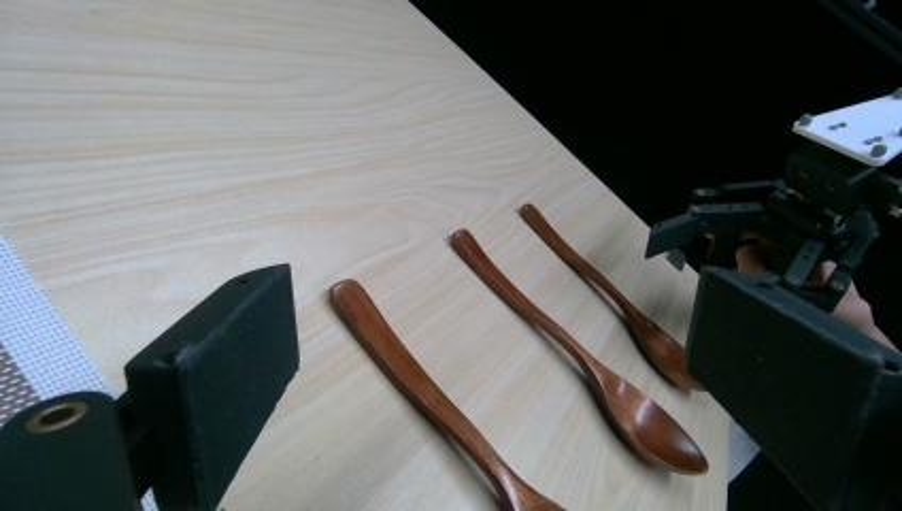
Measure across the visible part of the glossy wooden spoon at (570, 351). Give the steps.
Actual size ~ 17.9 cm
Edges: (454, 235), (693, 474)
Size in the image = sqrt((693 - 454)**2 + (474 - 235)**2) = 338 px
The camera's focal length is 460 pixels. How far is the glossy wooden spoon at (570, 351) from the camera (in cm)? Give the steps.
Distance = focal length * actual size / size in the image = 460 * 17.9 / 338 = 24.4 cm
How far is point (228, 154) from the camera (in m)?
0.226
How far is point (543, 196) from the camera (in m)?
0.404
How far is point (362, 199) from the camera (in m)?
0.262
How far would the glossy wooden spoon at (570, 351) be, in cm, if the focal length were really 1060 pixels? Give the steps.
Distance = focal length * actual size / size in the image = 1060 * 17.9 / 338 = 56.1 cm
